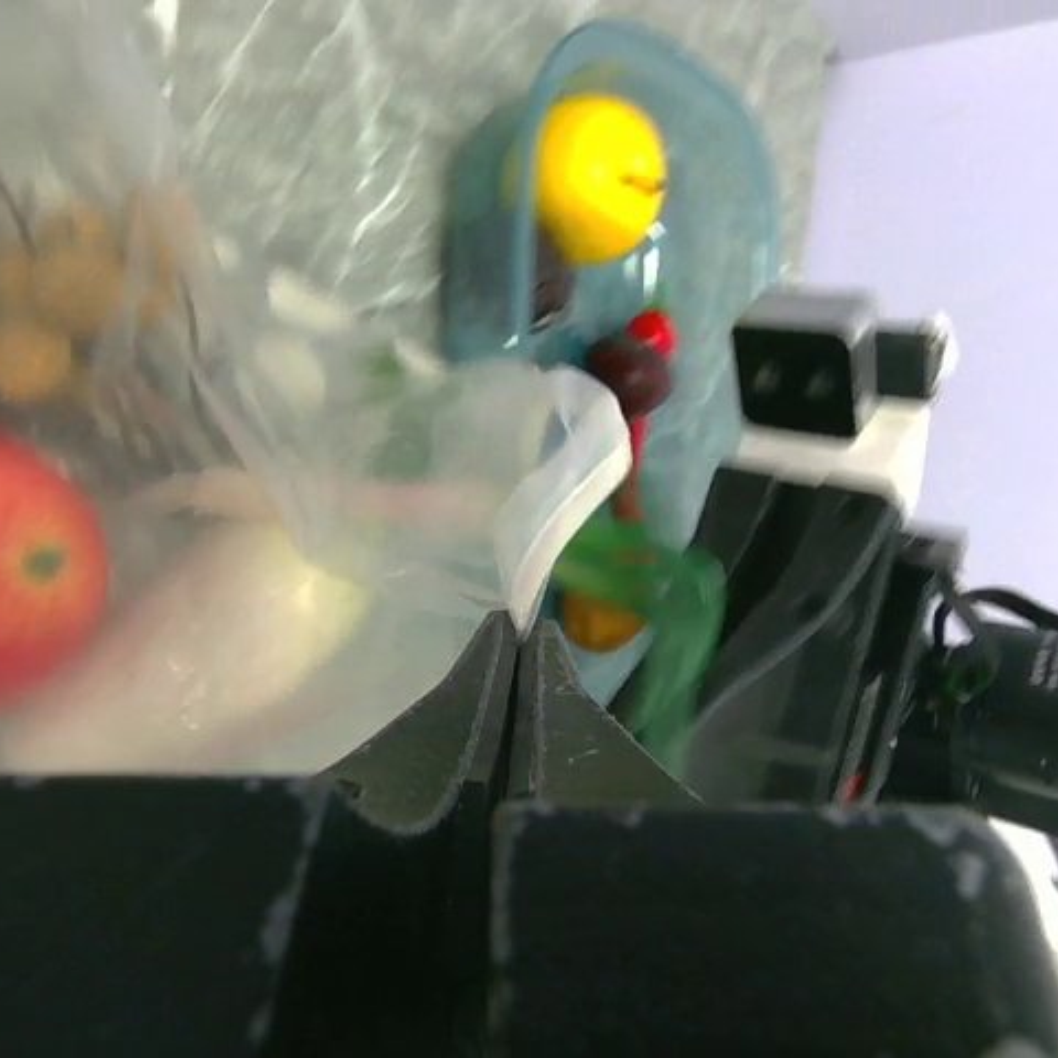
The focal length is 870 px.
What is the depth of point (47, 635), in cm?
26.0
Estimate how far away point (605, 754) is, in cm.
8.7
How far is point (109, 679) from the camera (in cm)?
27.8
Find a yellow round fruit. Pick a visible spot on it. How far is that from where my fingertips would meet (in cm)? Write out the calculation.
Where the fingertips would meet: pixel (526, 637), depth ≈ 14.9 cm
Yellow round fruit: pixel (600, 159), depth ≈ 40.5 cm
Ahead = object depth − fingertip depth = 40.5 − 14.9 = 25.6 cm
Right of the fingertips ≈ 2.4 cm
Down from the fingertips ≈ -19.5 cm
Straight-line distance = √(ahead² + right² + down²) = √(25.6² + 2.4² + (-19.5)²) = 32.3 cm
